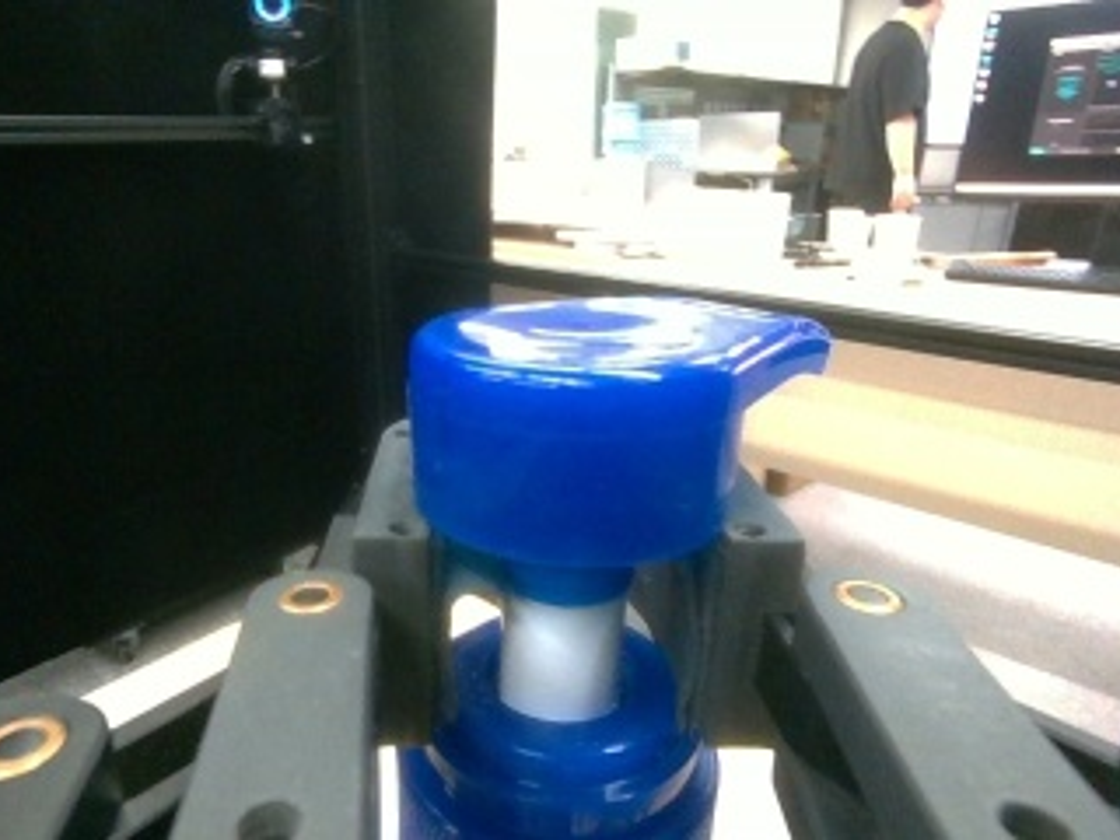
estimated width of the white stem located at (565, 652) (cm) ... 1.2
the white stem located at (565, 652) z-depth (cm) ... 7.9
